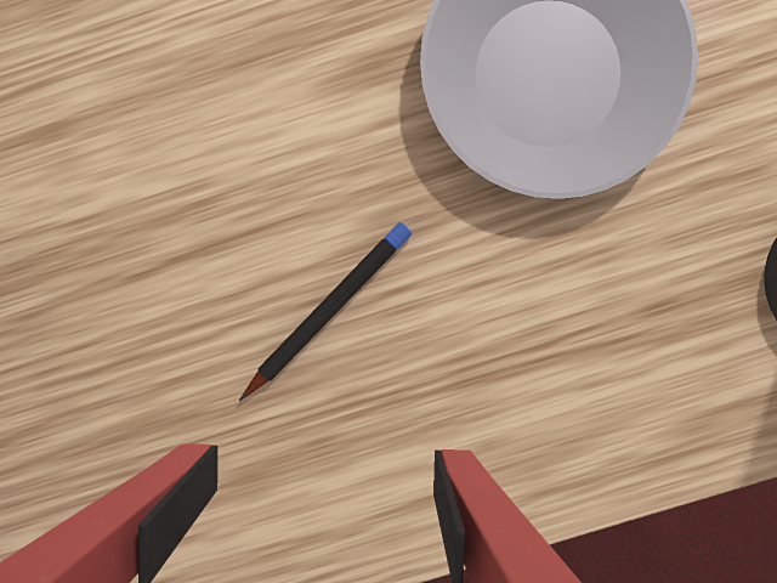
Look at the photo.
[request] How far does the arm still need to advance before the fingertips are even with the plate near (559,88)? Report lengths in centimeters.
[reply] Close to 15.4 centimeters.
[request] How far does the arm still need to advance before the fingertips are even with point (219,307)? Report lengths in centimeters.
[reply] Close to 15.9 centimeters.
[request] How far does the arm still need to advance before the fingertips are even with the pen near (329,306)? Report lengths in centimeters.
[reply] Close to 14.6 centimeters.
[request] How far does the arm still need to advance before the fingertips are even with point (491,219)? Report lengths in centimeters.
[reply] Close to 15.6 centimeters.
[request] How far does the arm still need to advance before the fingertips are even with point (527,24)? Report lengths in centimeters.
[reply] Close to 15.6 centimeters.
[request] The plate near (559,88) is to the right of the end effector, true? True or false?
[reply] True
